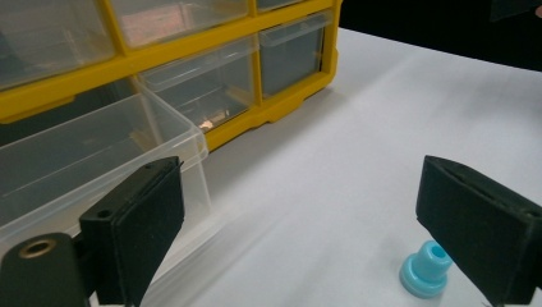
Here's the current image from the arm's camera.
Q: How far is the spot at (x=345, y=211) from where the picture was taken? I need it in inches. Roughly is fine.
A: Roughly 9 in
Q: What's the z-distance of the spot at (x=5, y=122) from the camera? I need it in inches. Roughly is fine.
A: Roughly 6 in
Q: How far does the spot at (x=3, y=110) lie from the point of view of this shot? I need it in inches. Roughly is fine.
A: Roughly 6 in
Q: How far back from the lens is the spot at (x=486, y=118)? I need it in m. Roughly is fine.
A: Roughly 0.33 m
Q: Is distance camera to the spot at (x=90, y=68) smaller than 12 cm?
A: No
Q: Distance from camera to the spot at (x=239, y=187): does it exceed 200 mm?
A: Yes
